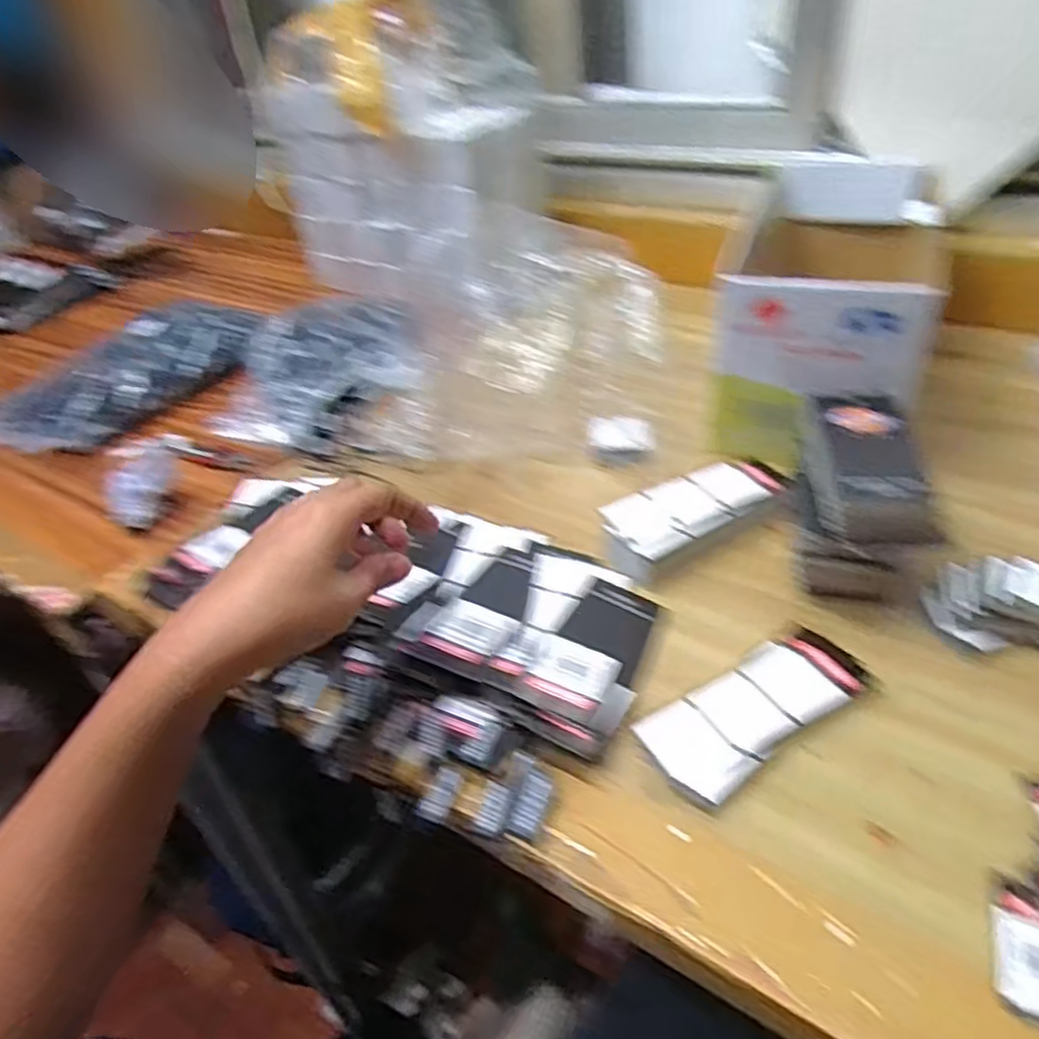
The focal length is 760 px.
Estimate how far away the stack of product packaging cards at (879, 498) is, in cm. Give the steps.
Edge pixels: (870, 395), (870, 602)
Real span: about 12.0 cm
Span in the image = 602 - 395 = 207 px
Distance from the camera = focal length * real span / span in the image = 760 * 12.0 / 207 = 44.1 cm
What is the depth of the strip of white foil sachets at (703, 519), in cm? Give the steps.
Edge pixels: (610, 565), (773, 469)
Real span: about 11.9 cm
Span in the image = sqrt((773 - 610)^2 + (565 - 469)^2) = 189 px
Distance from the camera = focal length * real span / span in the image = 760 * 11.9 / 189 = 47.9 cm
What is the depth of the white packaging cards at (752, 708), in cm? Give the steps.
Edge pixels: (665, 777), (833, 643)
Real span: about 10.5 cm
Span in the image = sqrt((833 - 665)^2 + (777 - 643)^2) = 215 px
Distance from the camera = focal length * real span / span in the image = 760 * 10.5 / 215 = 37.1 cm
